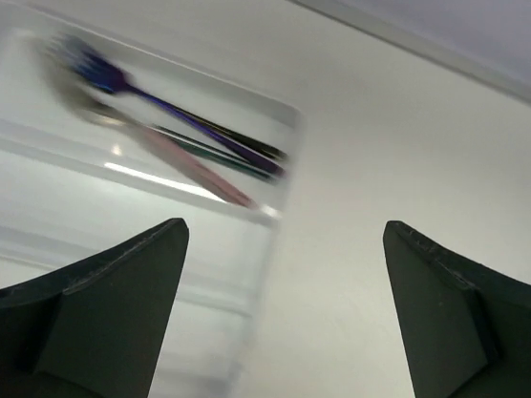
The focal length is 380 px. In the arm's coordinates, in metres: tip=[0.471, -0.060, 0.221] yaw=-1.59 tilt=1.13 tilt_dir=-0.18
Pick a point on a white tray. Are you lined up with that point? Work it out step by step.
White tray: pixel (79, 188)
Spot straight below the gripper: (220, 250)
Offset right in the image ≈ -0.118 m
Offset up in the image ≈ 0.048 m
Image right, in the arm's axes = (cos(yaw), sin(yaw)) = (cos(-1.59), sin(-1.59)) = (-0.019, -1.000)
Image up, in the arm's axes = (-sin(yaw), cos(yaw)) = (1.000, -0.019)
Move = offset right * image right + offset up * image up = -0.118 * (-0.019, -1.000) + 0.048 * (1.000, -0.019) = (0.050, 0.117) m
Target = tip + move = (0.471, -0.060) + (0.050, 0.117) = (0.521, 0.057) m
Length of the move = sqrt(0.050^2 + 0.117^2) = 0.127 m
Lined up (within 0.02 m)? 0.127 >= 0.02, so no
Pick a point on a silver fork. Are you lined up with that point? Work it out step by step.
Silver fork: pixel (77, 98)
Spot straight below the gripper: (220, 250)
Offset right in the image ≈ -0.126 m
Offset up in the image ≈ 0.123 m
Image right, in the arm's axes = (cos(yaw), sin(yaw)) = (cos(-1.59), sin(-1.59)) = (-0.019, -1.000)
Image up, in the arm's axes = (-sin(yaw), cos(yaw)) = (1.000, -0.019)
Move = offset right * image right + offset up * image up = -0.126 * (-0.019, -1.000) + 0.123 * (1.000, -0.019) = (0.125, 0.124) m
Target = tip + move = (0.471, -0.060) + (0.125, 0.124) = (0.596, 0.064) m
Length of the move = sqrt(0.125^2 + 0.124^2) = 0.176 m
Lined up (within 0.02 m)? 0.176 >= 0.02, so no
